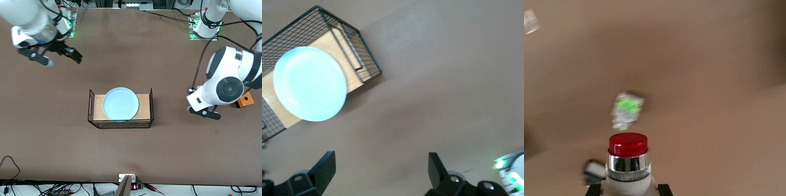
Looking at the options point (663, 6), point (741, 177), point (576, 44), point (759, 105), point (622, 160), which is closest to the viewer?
point (622, 160)

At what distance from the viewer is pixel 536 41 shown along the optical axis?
36.8 cm

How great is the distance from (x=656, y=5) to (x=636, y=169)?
0.273 meters

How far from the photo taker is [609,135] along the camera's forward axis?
1.422ft

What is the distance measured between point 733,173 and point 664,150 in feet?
0.480

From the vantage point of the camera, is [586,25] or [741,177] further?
[741,177]

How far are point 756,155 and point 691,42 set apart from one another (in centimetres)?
24.7

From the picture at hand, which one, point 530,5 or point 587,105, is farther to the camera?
point 587,105

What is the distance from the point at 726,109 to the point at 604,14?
9.88 inches

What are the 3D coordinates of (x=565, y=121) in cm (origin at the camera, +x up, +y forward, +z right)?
(-4.4, 42.4, -16.6)

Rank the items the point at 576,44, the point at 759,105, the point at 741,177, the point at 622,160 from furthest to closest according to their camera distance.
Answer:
the point at 741,177, the point at 759,105, the point at 576,44, the point at 622,160

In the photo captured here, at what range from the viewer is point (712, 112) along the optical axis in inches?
16.06

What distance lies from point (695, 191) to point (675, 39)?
1.033ft

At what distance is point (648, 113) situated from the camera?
41.2 cm

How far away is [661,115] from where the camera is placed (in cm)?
41.3

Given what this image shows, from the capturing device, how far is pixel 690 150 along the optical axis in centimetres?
44.0

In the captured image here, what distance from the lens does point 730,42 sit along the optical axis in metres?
0.360

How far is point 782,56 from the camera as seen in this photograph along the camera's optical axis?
0.366m

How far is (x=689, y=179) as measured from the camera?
1.538 ft

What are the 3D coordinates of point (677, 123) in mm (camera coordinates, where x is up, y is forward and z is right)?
(-47, 418, 40)

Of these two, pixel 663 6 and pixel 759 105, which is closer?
pixel 663 6

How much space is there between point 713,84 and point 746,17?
0.362ft

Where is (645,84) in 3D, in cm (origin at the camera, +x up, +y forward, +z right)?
(2.2, 39.1, -1.7)
